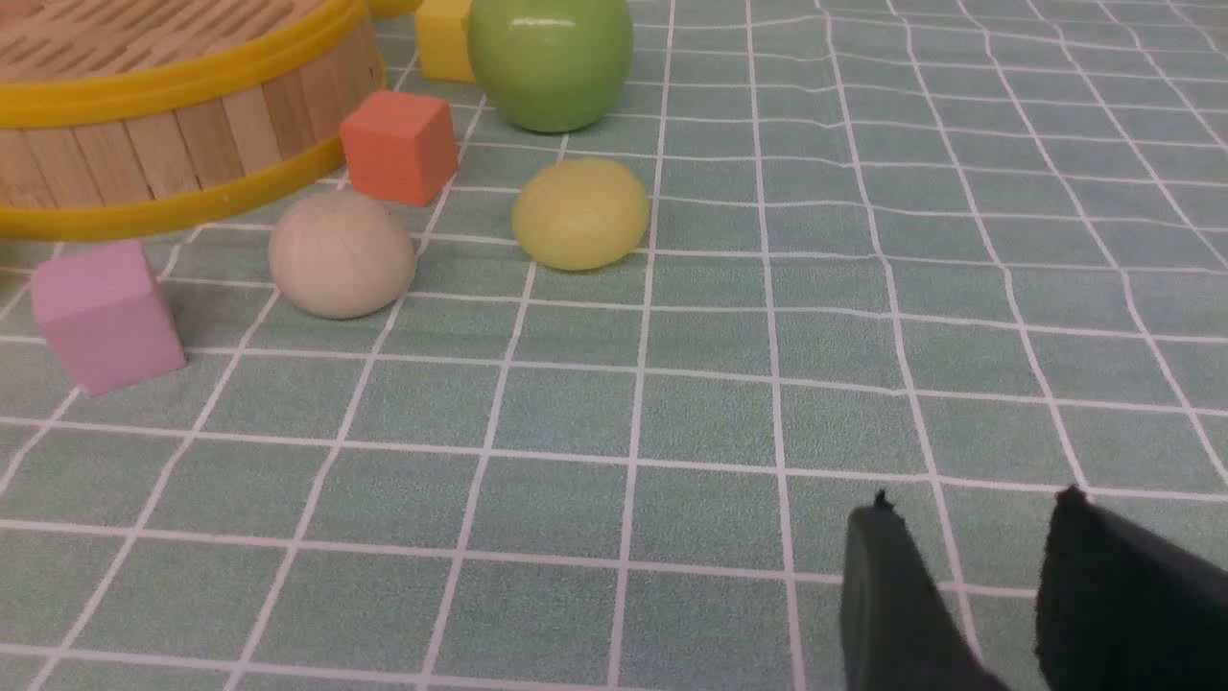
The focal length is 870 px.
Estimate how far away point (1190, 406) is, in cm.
26.3
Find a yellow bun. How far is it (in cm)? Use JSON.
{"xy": [581, 204], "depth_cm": 32.4}
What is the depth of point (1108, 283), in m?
0.307
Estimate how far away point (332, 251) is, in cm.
30.5
